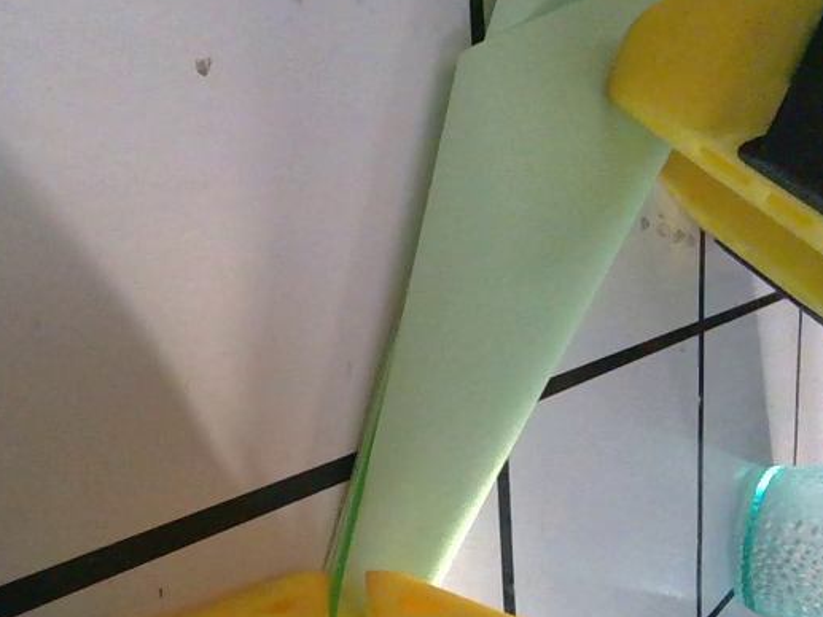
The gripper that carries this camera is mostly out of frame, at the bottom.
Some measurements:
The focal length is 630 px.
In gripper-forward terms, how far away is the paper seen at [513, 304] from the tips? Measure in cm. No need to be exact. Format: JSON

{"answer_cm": 3}

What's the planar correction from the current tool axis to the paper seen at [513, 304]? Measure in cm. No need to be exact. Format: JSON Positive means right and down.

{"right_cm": 3, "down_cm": -4}

